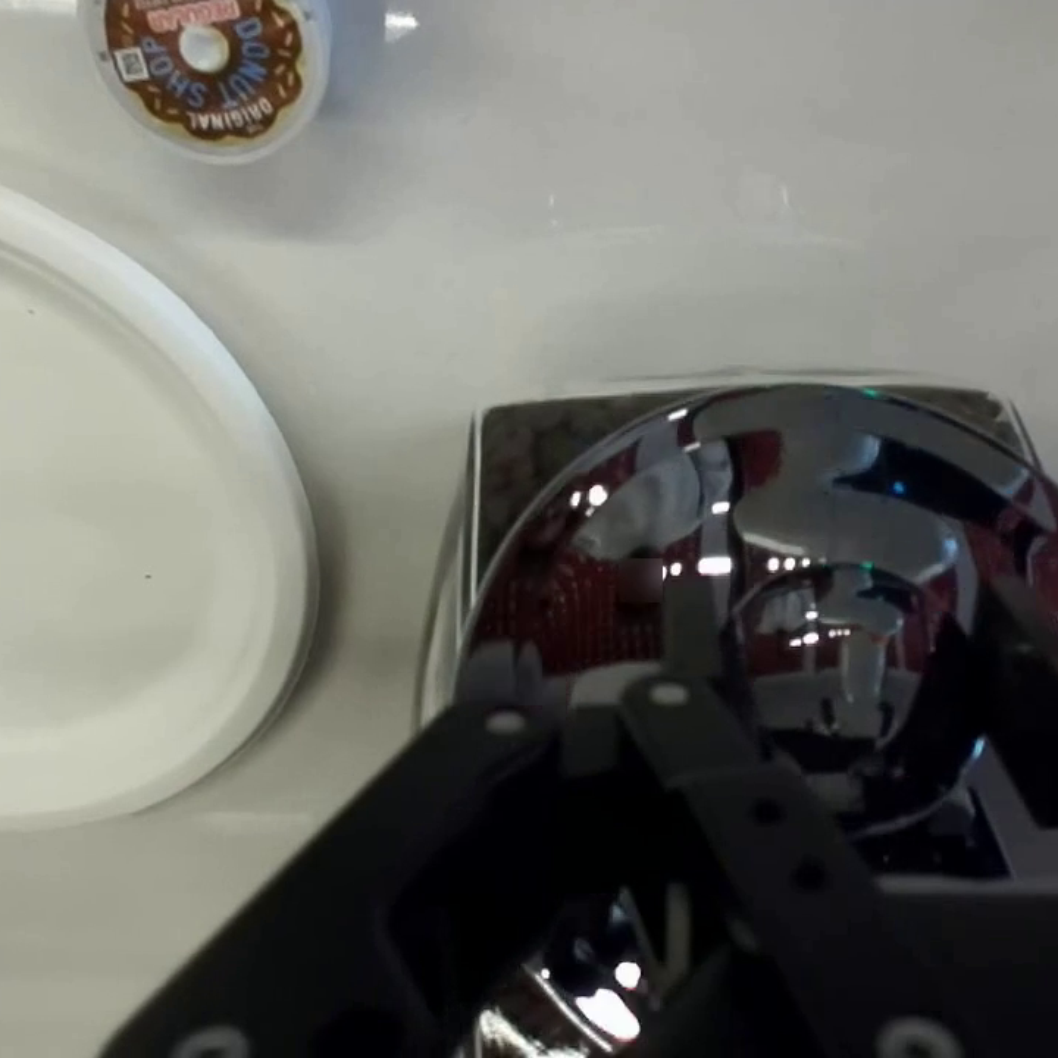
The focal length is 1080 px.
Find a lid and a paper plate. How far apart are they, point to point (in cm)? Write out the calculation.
Lid: at (215, 63), depth ≈ 22.8 cm
Paper plate: at (6, 548), depth ≈ 32.9 cm
Offset in the image plane ≈ 14.7 cm
Depth offset = 32.9 - 22.8 = 10.1 cm
Distance = sqrt(offset in the image plane^2 + depth offset^2) = sqrt(14.7^2 + 10.1^2) = 17.8 cm
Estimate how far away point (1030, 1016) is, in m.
0.082
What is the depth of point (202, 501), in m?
0.325
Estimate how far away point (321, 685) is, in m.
0.367
